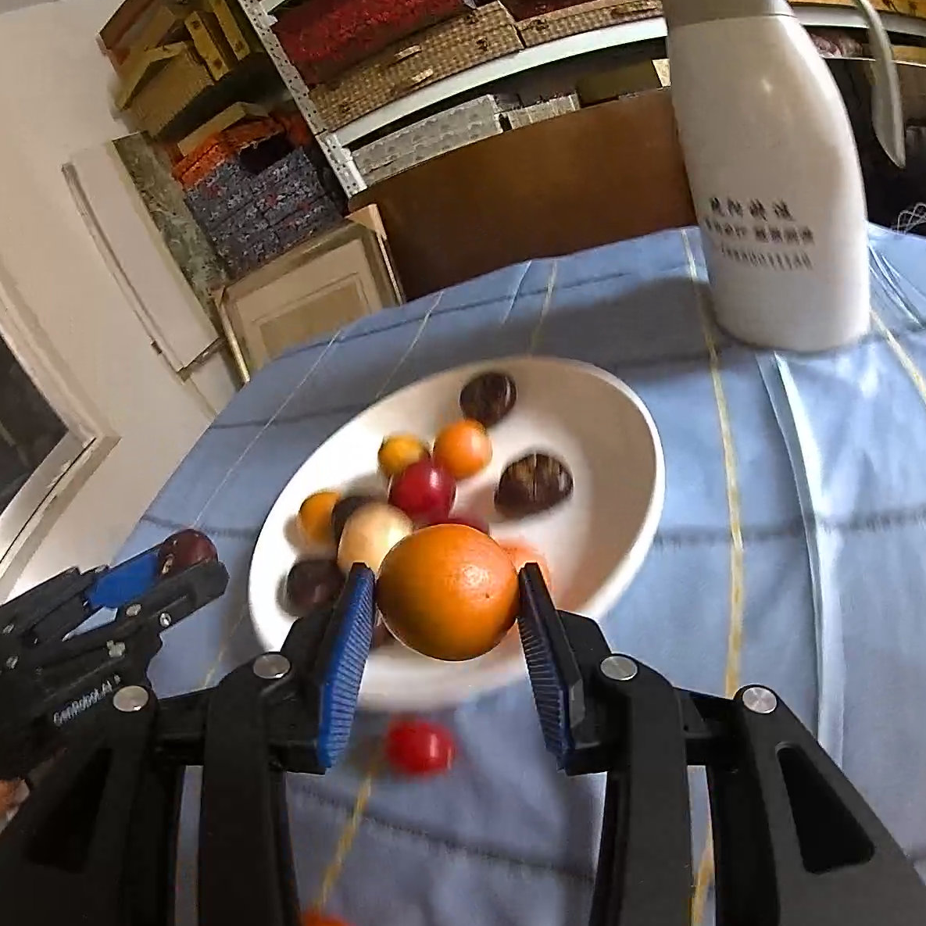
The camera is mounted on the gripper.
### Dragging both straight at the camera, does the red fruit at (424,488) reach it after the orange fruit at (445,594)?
yes

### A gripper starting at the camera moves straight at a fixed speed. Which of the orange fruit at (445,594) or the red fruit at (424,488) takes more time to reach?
the red fruit

